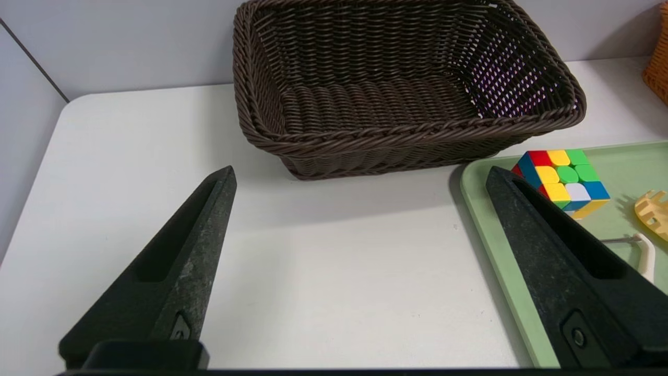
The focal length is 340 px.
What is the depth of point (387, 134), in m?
0.26
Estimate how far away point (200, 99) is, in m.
0.41
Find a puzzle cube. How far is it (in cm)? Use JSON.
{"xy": [557, 170], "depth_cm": 29.7}
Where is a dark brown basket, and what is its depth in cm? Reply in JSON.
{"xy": [388, 85], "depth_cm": 41.9}
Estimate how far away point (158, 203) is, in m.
0.33
